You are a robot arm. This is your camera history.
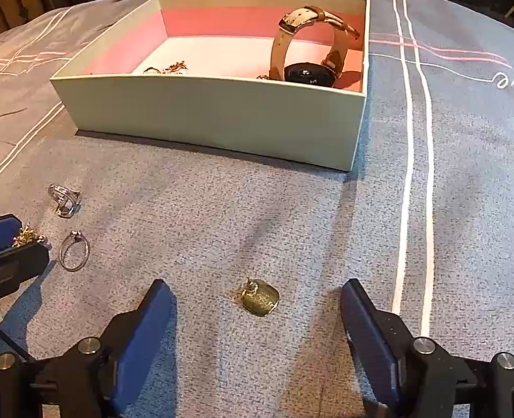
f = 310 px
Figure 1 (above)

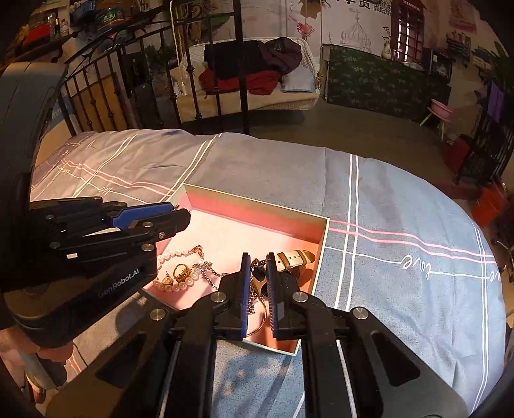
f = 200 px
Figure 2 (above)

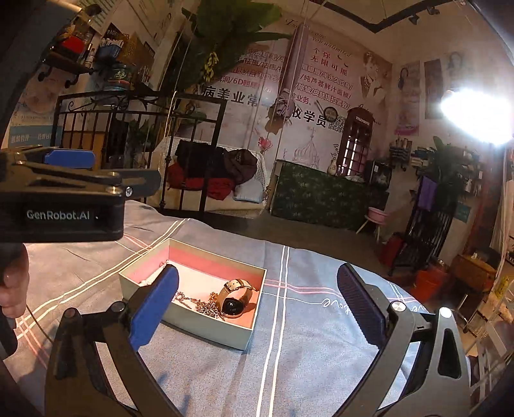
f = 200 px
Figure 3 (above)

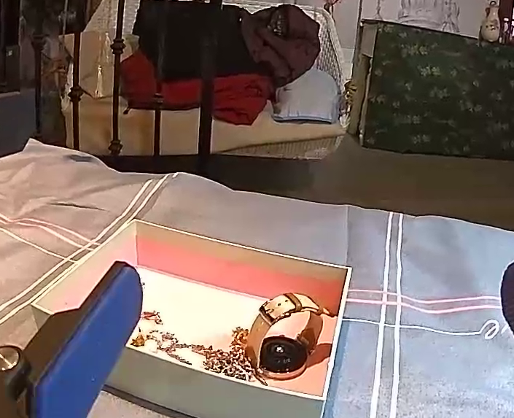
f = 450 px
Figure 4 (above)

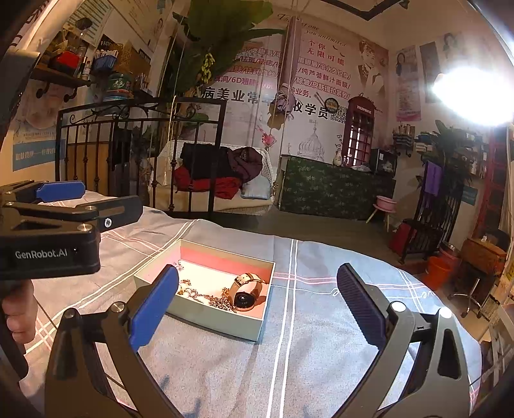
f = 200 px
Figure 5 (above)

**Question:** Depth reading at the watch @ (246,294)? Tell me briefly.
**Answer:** 0.312 m or so.

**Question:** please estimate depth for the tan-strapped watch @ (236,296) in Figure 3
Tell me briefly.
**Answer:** I'd estimate 0.314 m.

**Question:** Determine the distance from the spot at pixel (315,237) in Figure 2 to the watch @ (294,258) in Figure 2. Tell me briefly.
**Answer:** Roughly 0.070 m.

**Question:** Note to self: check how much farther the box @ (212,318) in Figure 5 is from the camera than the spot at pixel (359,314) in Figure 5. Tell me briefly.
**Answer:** About 0.151 m.

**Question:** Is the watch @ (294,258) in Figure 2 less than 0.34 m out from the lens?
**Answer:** Yes

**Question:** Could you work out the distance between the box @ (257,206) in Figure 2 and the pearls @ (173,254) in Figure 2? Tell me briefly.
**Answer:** Somewhere around 0.126 m.

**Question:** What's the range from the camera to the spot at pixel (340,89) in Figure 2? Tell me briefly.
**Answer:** Roughly 1.805 m from the viewpoint.

